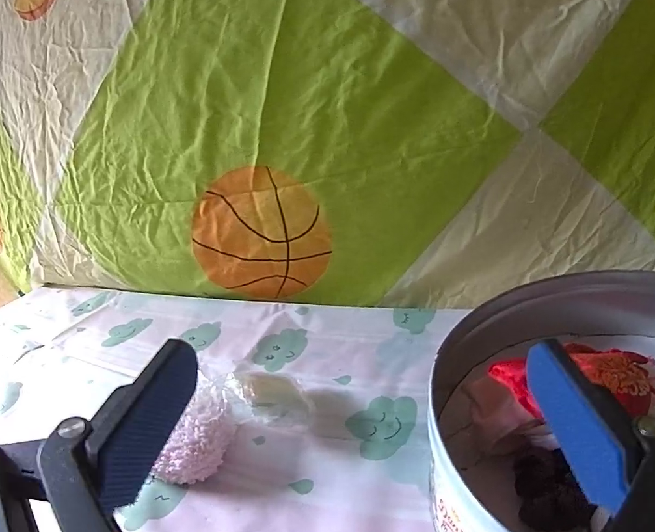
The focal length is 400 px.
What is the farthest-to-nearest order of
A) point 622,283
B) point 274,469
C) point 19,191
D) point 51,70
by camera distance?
point 19,191 → point 51,70 → point 622,283 → point 274,469

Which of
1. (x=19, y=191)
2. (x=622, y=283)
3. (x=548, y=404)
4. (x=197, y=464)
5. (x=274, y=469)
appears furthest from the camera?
(x=19, y=191)

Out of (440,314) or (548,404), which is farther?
(440,314)

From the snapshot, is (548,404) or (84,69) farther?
(84,69)

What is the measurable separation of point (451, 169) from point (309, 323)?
19.7 centimetres

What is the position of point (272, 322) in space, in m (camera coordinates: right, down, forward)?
(-0.055, 0.057, 0.393)

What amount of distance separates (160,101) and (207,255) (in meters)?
0.164

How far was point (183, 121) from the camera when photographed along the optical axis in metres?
0.341

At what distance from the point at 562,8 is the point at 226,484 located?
1.363 feet

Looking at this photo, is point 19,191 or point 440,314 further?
point 19,191

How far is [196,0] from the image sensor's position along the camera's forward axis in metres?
0.292

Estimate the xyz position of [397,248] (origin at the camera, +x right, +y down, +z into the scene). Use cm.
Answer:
(6.4, -1.6, 36.4)

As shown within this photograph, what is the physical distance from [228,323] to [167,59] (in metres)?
0.271

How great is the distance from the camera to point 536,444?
0.548ft

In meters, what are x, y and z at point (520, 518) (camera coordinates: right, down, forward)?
(0.087, 0.123, 0.144)

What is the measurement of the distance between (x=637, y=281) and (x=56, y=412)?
48.6 cm

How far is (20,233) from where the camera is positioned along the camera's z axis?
48.3 centimetres

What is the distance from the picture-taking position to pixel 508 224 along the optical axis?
13.07 inches

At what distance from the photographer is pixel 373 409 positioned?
0.863 feet

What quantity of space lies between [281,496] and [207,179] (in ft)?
0.917

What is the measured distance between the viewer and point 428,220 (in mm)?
343

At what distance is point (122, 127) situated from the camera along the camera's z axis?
1.190 ft

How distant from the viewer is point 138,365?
1.104 feet
